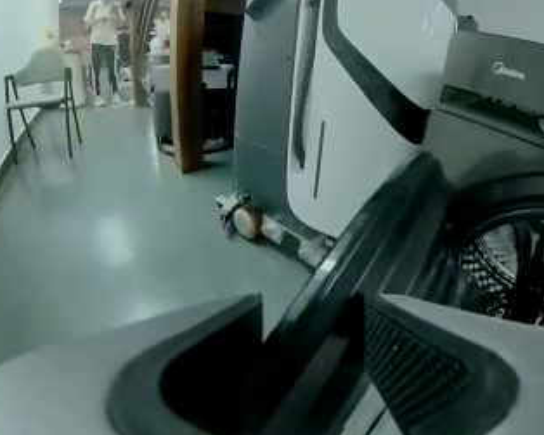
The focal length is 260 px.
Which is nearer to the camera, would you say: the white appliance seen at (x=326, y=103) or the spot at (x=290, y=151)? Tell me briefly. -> Closer: the white appliance seen at (x=326, y=103)
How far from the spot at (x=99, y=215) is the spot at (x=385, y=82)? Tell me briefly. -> I'd say 137.0 centimeters.
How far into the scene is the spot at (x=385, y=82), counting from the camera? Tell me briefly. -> The camera is 52.3 centimeters from the spot at (x=385, y=82).
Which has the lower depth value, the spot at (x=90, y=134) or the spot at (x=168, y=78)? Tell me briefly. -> The spot at (x=168, y=78) is closest.
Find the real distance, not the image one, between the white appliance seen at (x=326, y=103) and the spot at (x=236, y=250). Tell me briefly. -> My estimate is 70.5 centimeters.
